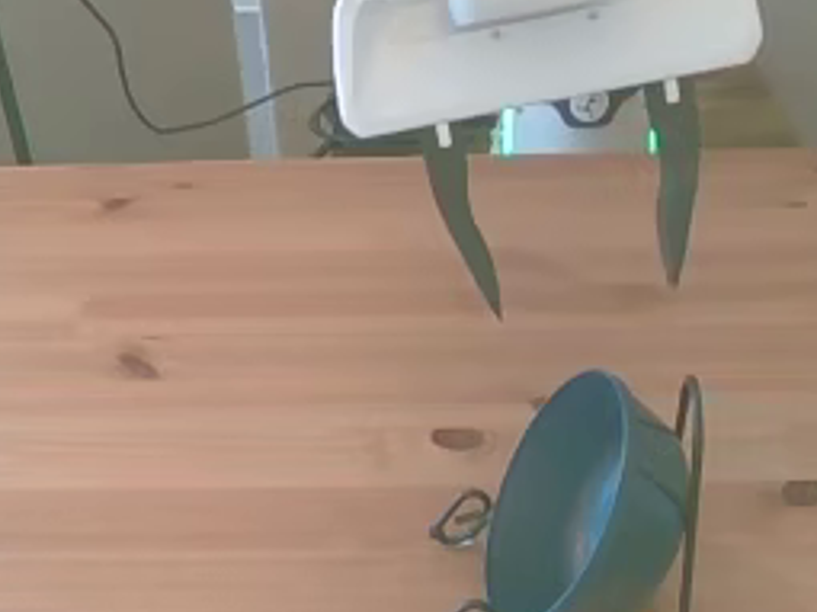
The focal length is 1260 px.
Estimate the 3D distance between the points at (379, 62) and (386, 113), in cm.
2.3
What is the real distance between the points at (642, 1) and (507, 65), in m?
0.07
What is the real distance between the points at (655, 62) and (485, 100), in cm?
8.0
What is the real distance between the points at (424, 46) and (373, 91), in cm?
3.1
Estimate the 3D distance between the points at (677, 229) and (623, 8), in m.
0.11
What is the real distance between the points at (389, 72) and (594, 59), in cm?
9.4
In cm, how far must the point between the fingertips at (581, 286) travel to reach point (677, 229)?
5.4
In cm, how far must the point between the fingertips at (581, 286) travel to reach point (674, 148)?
7.9
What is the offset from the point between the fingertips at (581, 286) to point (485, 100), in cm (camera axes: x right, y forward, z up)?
-4.9, -3.1, 8.6
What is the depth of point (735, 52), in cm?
57.7
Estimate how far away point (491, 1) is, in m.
0.57
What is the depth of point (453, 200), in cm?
59.2
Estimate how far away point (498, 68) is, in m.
0.58
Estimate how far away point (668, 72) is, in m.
0.58
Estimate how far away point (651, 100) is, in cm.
58.6
